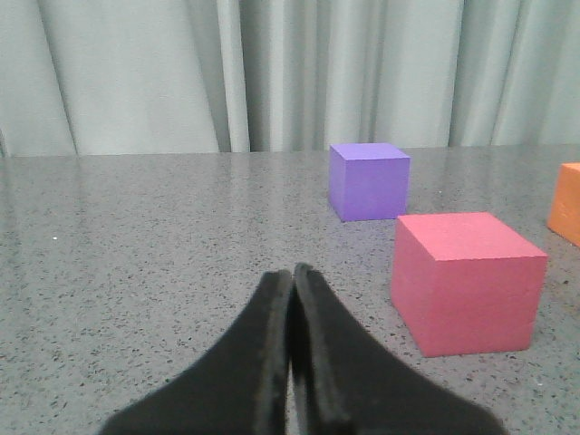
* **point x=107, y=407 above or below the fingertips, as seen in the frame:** below
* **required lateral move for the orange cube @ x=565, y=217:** right
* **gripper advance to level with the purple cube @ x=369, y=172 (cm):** 28.9
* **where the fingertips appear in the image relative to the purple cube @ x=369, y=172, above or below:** below
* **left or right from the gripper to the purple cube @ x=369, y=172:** right
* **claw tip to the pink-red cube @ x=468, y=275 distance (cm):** 14.8
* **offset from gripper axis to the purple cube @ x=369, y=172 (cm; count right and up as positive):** [7.6, -4.7]
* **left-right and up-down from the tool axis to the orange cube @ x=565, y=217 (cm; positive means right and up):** [23.9, -7.8]
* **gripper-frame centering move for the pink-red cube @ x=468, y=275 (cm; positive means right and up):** [9.3, -4.6]
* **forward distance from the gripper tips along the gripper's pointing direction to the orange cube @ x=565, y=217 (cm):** 25.6
